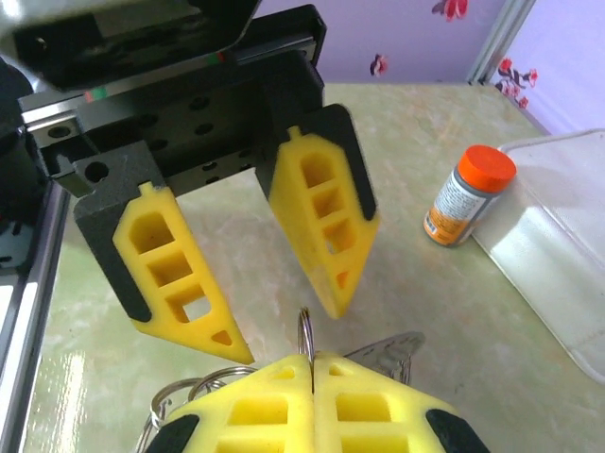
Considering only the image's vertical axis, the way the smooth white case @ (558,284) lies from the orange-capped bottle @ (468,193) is down.
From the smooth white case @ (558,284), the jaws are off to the left as seen in the photo.
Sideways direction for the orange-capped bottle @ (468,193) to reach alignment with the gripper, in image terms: left.
